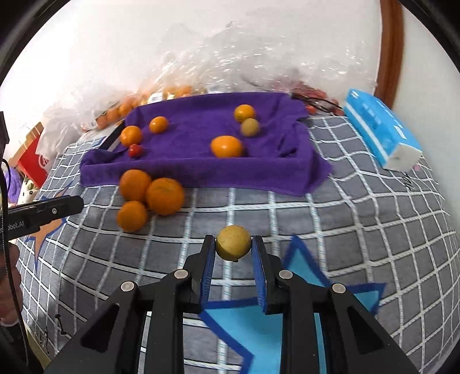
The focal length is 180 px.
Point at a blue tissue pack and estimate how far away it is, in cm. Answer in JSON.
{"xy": [371, 117], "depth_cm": 19.4}
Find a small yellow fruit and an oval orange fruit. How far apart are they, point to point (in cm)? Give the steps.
Small yellow fruit: at (233, 239), depth ~ 10.9 cm
Oval orange fruit: at (226, 146), depth ~ 20.3 cm
Difference in the image plane ~ 8.6 cm
Depth difference = 20.3 - 10.9 = 9.4 cm
Total distance = sqrt(difference in the image plane**2 + depth difference**2) = sqrt(8.6**2 + 9.4**2) = 12.7 cm
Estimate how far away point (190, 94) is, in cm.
36.2
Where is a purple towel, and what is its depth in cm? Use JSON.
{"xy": [281, 161], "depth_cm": 16.8}
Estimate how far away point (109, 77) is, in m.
0.377
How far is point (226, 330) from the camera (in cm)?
10.4
